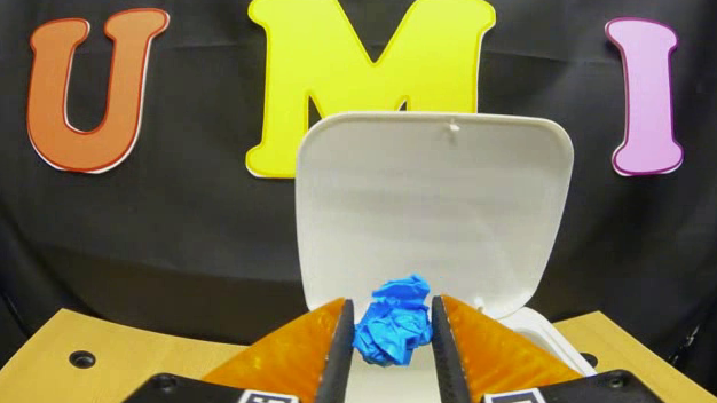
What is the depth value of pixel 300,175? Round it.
Estimated at 22cm.
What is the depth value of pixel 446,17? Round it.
Estimated at 42cm.
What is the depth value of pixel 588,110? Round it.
Estimated at 45cm.
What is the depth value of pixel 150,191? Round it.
Estimated at 47cm.
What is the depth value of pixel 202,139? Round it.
Estimated at 46cm.
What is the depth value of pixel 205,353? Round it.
Estimated at 53cm.
